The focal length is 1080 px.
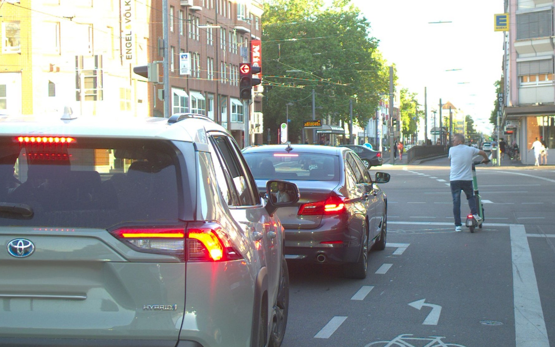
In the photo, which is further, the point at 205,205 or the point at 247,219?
the point at 247,219

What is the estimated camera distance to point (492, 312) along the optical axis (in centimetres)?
989

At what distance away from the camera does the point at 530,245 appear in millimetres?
15990

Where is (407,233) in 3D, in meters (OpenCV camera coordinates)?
(2.14, 0.98, 17.74)

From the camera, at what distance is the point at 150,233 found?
14.2 ft

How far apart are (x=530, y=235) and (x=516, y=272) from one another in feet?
16.0

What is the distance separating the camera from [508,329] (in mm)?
9088

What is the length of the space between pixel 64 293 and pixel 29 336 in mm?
226

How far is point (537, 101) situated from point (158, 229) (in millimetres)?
66627

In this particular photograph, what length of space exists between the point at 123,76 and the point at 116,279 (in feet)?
236

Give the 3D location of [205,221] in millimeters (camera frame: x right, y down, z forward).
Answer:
(-286, 189, 4296)

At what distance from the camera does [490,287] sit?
1155 cm

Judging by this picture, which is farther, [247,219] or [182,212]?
[247,219]

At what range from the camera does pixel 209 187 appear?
468cm

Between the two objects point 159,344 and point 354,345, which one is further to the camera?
point 354,345

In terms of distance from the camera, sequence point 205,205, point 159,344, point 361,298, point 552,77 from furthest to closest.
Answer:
point 552,77 → point 361,298 → point 205,205 → point 159,344

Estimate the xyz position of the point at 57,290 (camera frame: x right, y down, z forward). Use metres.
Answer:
(-0.88, 0.46, 4.29)

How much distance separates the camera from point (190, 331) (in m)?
4.30

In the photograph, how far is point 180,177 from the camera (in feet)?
14.9

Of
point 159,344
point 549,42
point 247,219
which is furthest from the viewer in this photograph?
point 549,42

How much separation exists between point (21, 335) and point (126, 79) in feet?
235

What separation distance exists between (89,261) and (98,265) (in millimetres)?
39

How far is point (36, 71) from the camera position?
69897mm
